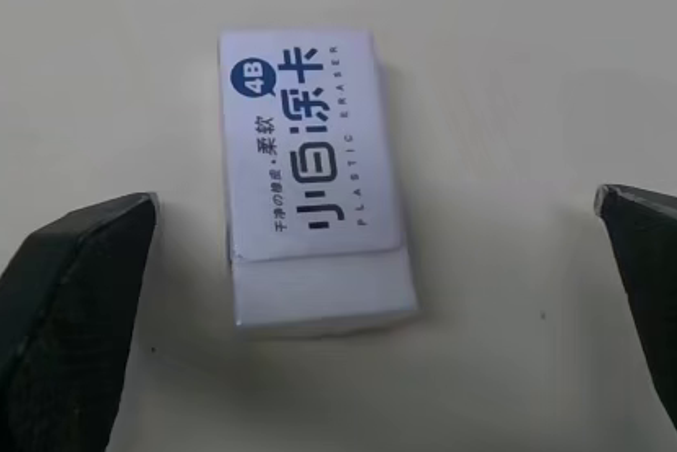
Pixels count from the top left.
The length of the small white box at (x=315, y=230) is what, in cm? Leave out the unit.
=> 5
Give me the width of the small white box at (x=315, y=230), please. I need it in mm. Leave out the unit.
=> 27
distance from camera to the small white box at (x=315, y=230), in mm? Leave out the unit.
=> 100
